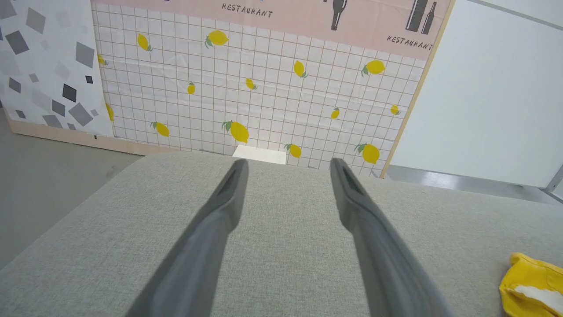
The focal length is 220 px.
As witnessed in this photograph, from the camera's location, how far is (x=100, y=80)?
86.8cm

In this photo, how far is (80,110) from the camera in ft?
3.077

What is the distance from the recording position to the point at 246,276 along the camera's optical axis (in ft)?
0.726

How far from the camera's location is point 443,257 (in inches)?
10.87

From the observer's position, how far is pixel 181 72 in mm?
846

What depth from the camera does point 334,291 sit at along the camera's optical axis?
21.9 cm

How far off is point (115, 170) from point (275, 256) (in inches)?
38.73

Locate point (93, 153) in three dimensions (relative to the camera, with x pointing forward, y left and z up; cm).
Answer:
(101.2, 90.8, -1.5)

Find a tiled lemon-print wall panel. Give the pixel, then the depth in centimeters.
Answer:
(264, 87), 86.0 centimeters

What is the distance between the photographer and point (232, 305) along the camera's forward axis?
0.644ft

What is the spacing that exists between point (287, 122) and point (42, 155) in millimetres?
1148

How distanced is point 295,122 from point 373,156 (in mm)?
393

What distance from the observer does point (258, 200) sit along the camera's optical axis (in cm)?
33.1

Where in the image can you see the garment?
(527, 282)

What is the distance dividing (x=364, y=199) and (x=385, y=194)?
35.9cm

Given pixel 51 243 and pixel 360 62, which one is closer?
pixel 51 243

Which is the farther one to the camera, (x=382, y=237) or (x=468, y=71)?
(x=468, y=71)

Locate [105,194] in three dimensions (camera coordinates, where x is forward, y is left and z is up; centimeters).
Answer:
(31.8, 26.7, -6.8)

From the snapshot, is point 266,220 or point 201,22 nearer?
point 266,220
